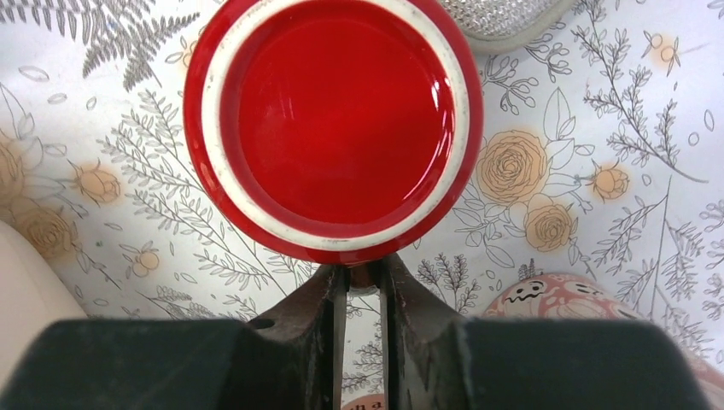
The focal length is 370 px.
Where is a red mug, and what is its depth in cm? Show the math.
Pixel: (333, 96)
Edge pixels: (186, 132), (481, 132)
Size in the image = 481 − 186 = 295 px
Real size ≈ 7.9 cm
Depth = focal length × real size ÷ size in the image = 370 × 7.9 ÷ 295 = 9.9 cm
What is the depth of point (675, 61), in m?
0.182
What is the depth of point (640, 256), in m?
0.208
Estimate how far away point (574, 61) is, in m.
0.179
